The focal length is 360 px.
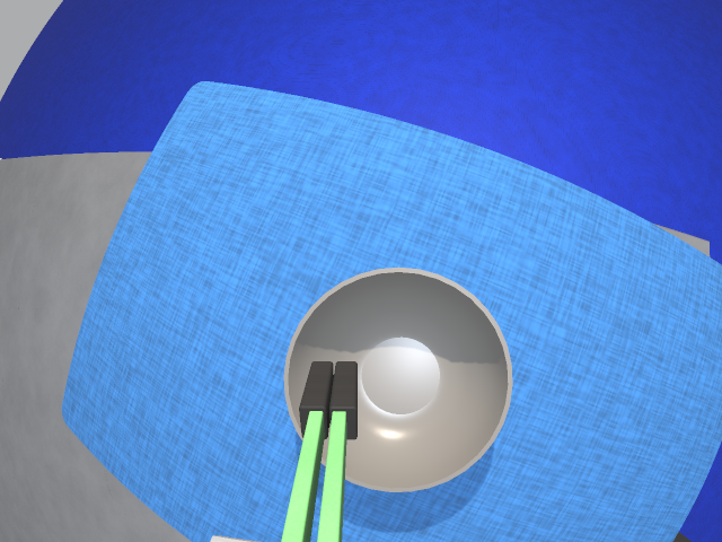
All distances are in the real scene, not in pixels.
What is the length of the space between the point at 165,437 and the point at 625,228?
1.484 feet

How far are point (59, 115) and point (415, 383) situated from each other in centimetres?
275.3

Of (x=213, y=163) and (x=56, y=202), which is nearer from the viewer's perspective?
(x=213, y=163)

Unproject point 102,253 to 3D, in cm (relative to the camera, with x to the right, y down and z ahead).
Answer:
(-29.4, -2.0, 33.5)

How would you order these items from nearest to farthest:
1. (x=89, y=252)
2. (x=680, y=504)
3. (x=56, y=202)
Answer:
(x=680, y=504) < (x=89, y=252) < (x=56, y=202)

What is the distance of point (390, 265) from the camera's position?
0.897 ft

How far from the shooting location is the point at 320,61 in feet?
4.213

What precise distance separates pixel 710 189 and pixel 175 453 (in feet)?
5.697

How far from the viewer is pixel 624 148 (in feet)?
3.301

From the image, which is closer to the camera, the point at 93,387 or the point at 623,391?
the point at 623,391

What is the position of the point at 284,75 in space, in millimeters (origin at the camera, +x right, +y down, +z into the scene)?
(-312, -802, 1303)

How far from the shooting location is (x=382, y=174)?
0.946 feet

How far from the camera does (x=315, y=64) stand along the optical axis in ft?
4.218

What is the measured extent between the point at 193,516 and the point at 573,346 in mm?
369

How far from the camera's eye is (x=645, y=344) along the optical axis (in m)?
0.224

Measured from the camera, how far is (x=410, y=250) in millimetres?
273

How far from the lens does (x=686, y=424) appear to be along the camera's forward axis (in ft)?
0.659

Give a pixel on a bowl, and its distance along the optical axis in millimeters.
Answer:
[407, 375], 253 millimeters
